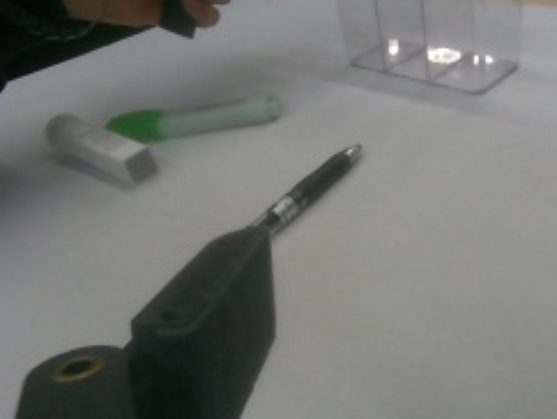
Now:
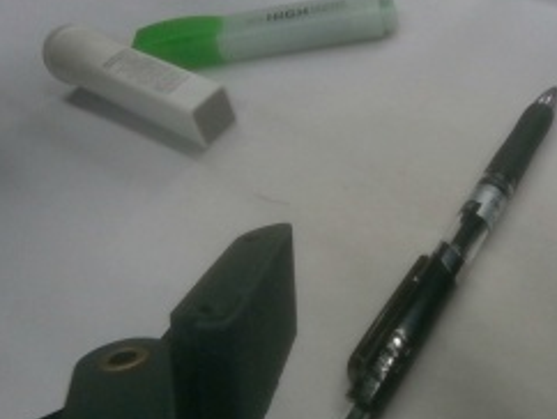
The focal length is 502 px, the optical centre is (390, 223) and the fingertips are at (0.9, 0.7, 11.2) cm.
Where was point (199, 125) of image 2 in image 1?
[129, 170]
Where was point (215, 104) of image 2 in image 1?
[141, 158]
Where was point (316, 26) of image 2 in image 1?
[225, 114]
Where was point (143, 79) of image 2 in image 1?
[100, 143]
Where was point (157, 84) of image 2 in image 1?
[108, 146]
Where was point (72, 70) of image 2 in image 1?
[60, 140]
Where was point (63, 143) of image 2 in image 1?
[48, 185]
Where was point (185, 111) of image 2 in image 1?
[120, 161]
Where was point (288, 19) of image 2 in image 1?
[207, 110]
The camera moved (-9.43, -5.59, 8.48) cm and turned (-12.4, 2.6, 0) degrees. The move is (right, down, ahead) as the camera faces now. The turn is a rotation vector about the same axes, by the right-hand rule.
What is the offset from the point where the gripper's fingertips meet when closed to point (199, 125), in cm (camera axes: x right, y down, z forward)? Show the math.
Match in image 1: (129, 170)
Lens distortion: small
Corrected for the turn = (129, 170) rotated by (12.4, -2.6, 0) degrees = (85, 53)
Disparity in x = 85 − 199 = -114 px
Pixels from centre = 85 − 390 = -305 px
Depth = (focal length × move right − pixels from centre × move ahead) ÷ disparity = (502 × (-9.43) − (-305) × 8.48) ÷ (-114) = (-4733.86 − (-2586.4)) ÷ (-114) = -2147.46 ÷ (-114) = 18.8 cm
Right of the camera = (x − centre x) × depth ÷ focal length = (199 − 390) × 18.8 ÷ 502 = -7.2 cm
Down from the camera = (y − centre y) × depth ÷ focal length = (125 − 223) × 18.8 ÷ 502 = -3.7 cm
From the fingertips = (right, down, depth) − fingertips = (-7.2, -3.7, 18.8) − (0.9, 0.7, 11.2) = (-8.1, -4.4, 7.6) cm
If I closed now, would that point be between the fingertips? no
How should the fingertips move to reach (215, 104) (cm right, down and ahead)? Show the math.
Match in image 1: (141, 158)
Lens distortion: small
Corrected for the turn = (141, 158) rotated by (12.4, -2.6, 0) degrees = (97, 39)
Disparity in x = 97 − 215 = -118 px
Pixels from centre = 97 − 390 = -293 px
Depth = (focal length × move right − pixels from centre × move ahead) ÷ disparity = (502 × (-9.43) − (-293) × 8.48) ÷ (-118) = (-4733.86 − (-2484.64)) ÷ (-118) = -2249.22 ÷ (-118) = 19.1 cm
Right of the camera = (x − centre x) × depth ÷ focal length = (215 − 390) × 19.1 ÷ 502 = -6.7 cm
Down from the camera = (y − centre y) × depth ÷ focal length = (104 − 223) × 19.1 ÷ 502 = -4.5 cm
From the fingertips = (right, down, depth) − fingertips = (-6.7, -4.5, 19.1) − (0.9, 0.7, 11.2) = (-7.6, -5.2, 7.9) cm
If I closed now, would that point be between the fingertips? no
